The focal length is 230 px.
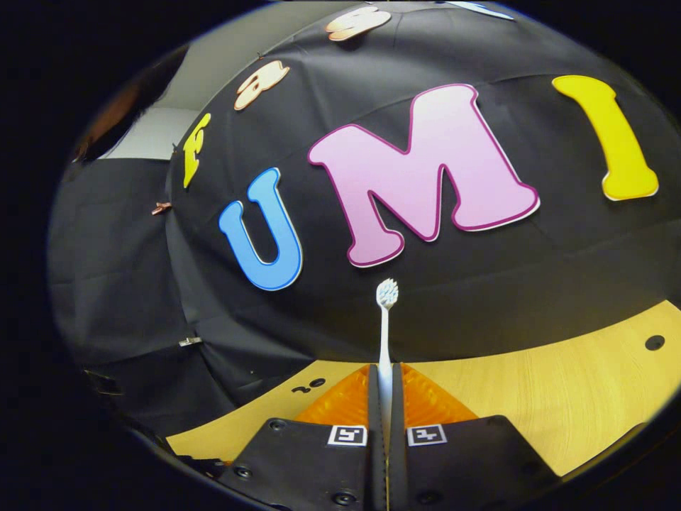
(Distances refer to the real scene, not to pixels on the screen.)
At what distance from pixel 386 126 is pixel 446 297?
0.378m

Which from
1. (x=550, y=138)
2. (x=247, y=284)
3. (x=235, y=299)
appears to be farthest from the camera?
(x=235, y=299)

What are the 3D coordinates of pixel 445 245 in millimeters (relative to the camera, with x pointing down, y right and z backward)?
(-19, 175, -353)

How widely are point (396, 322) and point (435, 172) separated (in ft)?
1.179

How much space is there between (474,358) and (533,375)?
0.170 meters

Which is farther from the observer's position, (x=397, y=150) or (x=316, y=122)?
(x=316, y=122)

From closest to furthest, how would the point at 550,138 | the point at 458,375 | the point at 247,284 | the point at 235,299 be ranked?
the point at 550,138
the point at 458,375
the point at 247,284
the point at 235,299

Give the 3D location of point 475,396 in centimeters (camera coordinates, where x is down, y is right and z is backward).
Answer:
(30.1, 23.6, -28.9)

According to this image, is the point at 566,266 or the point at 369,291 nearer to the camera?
the point at 566,266

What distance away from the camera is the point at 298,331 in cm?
67.8

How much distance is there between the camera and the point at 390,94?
1.061 feet

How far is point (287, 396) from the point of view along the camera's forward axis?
551 mm

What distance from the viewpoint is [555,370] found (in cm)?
21.9

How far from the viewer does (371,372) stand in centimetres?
11.7

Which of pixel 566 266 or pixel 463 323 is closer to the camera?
pixel 566 266

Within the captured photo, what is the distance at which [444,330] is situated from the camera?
16.47 inches

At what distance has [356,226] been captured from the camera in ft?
1.413

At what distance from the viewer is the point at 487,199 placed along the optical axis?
289 mm

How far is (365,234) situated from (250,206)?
1.147ft

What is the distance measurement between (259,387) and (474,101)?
120.9 cm

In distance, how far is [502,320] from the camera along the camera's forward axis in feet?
1.107

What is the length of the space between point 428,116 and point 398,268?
32.6 cm

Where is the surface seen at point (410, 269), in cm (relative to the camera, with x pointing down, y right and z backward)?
(2.9, 12.8, -40.4)
